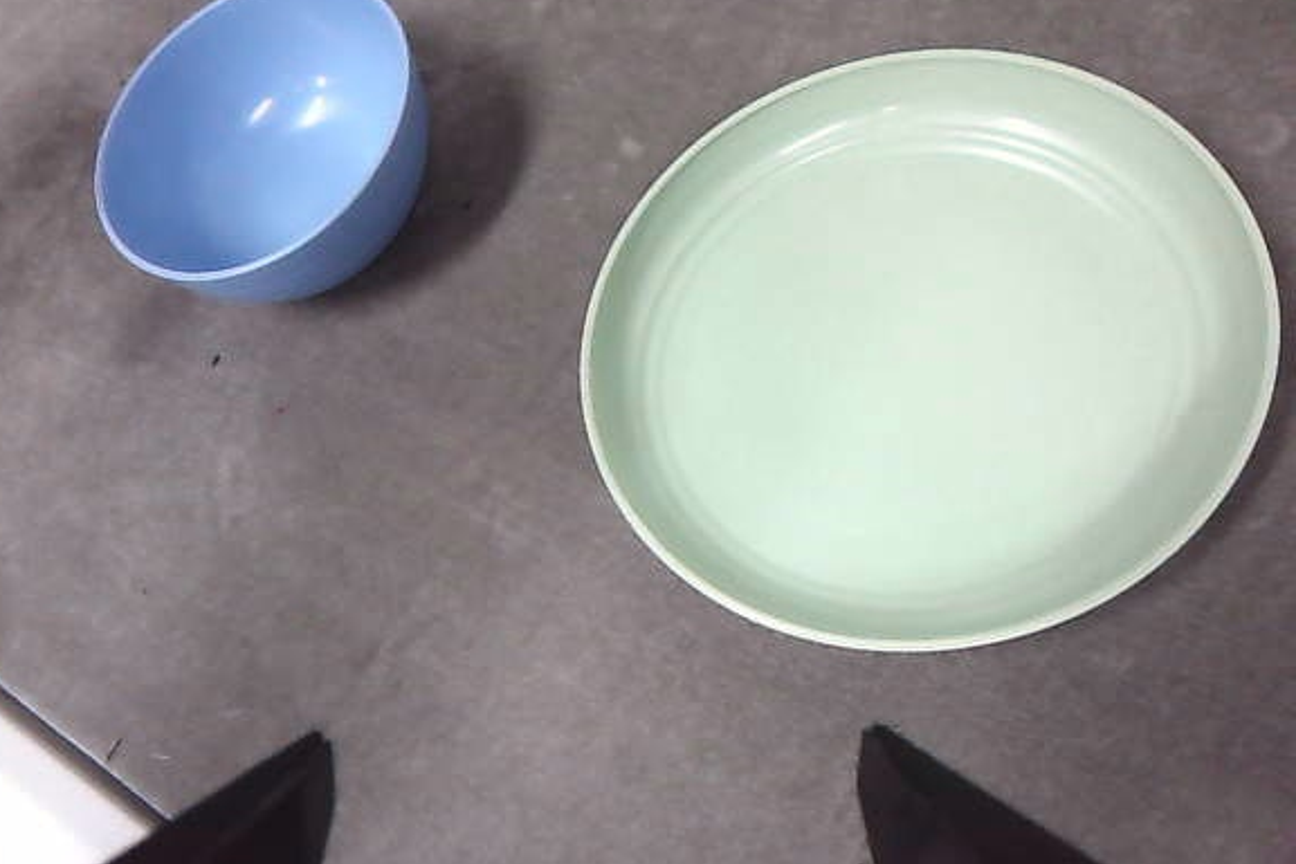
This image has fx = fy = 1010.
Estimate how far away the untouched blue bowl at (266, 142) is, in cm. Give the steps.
Actual span ≈ 12.9 cm
Edge pixels: (102, 142), (425, 142)
Span in the image = 425 - 102 = 323 px
Distance from the camera = focal length * actual span / span in the image = 1010 * 12.9 / 323 = 40.3 cm
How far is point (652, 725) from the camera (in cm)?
31.6
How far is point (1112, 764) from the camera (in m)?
0.275
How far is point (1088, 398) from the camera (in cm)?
30.4
